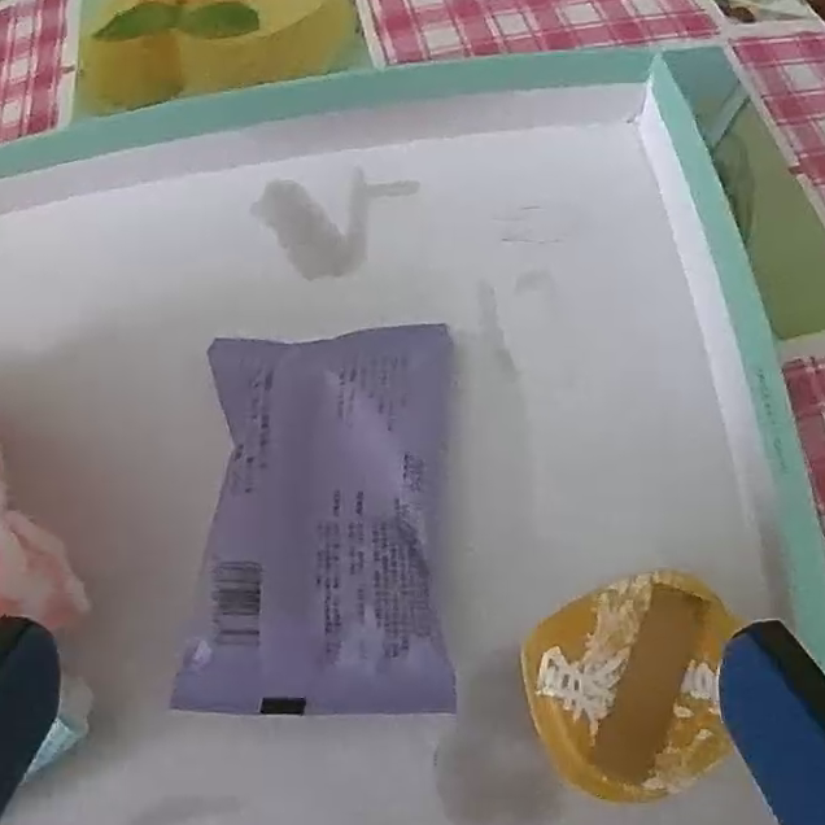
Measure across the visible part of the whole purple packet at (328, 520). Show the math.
True size ≈ 5.3 cm
Edge pixels: (212, 520), (444, 520)
Size in the image = 444 - 212 = 232 px
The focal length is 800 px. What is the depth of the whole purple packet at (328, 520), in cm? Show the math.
Distance from the camera = focal length * true size / size in the image = 800 * 5.3 / 232 = 18.3 cm
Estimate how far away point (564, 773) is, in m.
0.152
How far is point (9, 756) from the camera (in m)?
0.087
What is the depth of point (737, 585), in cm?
17.6
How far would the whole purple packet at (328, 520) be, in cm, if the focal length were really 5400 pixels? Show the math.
Distance from the camera = focal length * true size / size in the image = 5400 * 5.3 / 232 = 123.4 cm
